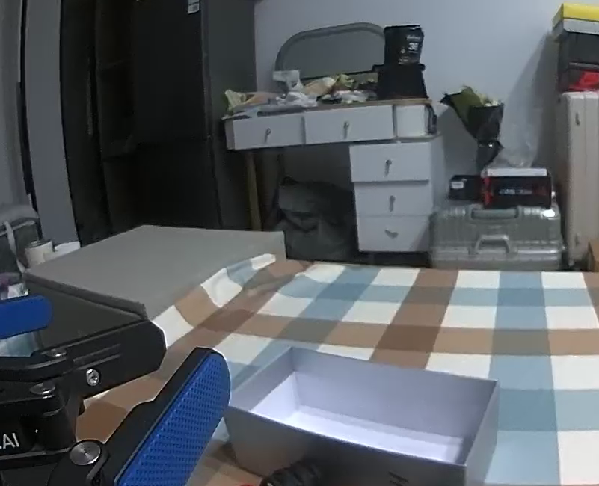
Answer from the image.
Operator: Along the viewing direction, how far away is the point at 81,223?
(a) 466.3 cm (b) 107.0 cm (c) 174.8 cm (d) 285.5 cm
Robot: (d) 285.5 cm
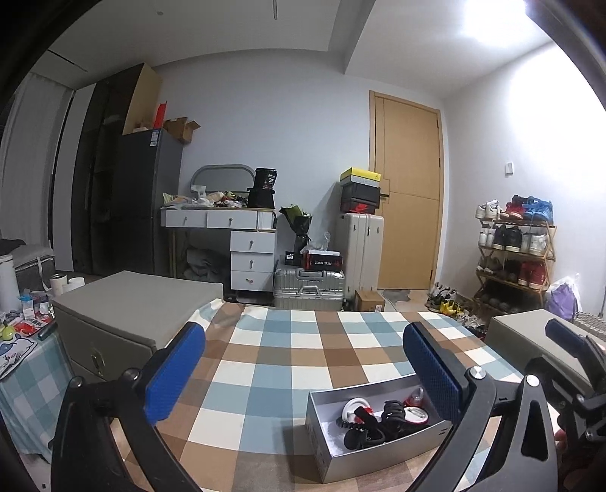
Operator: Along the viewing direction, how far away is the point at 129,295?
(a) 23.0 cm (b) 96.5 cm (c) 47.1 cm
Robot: (c) 47.1 cm
